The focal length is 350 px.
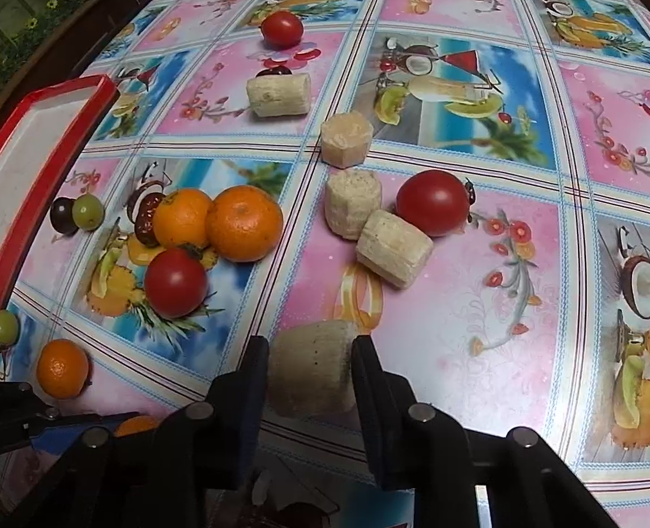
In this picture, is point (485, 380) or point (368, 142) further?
point (368, 142)

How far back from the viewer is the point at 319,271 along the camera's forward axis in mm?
161

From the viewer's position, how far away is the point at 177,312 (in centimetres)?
15.2

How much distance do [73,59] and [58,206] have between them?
3.737 ft

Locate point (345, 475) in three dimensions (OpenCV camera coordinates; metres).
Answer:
(0.009, 0.086, 0.123)

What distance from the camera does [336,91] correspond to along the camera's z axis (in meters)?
0.21

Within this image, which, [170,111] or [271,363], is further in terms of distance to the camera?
[170,111]

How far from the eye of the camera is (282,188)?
0.18 metres

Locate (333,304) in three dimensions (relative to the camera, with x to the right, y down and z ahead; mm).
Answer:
(4, 18, 154)

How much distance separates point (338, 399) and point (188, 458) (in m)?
0.06

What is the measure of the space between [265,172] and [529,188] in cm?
14.6

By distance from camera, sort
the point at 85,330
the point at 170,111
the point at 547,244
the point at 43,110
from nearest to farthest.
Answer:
1. the point at 547,244
2. the point at 85,330
3. the point at 170,111
4. the point at 43,110

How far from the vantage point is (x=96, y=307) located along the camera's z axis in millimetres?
181

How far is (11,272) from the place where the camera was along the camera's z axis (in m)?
0.20

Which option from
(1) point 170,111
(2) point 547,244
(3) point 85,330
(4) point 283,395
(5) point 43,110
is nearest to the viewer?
(4) point 283,395

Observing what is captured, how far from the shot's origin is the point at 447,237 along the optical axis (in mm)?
156

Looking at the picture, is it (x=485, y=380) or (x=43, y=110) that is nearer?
(x=485, y=380)

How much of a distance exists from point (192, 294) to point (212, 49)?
0.832 feet

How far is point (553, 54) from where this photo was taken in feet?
0.63

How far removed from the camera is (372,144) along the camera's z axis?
18.5cm

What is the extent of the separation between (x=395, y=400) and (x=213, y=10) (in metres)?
0.45

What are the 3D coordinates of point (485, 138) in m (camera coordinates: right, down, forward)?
(0.091, -0.070, 0.173)

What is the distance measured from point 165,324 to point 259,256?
0.211 feet
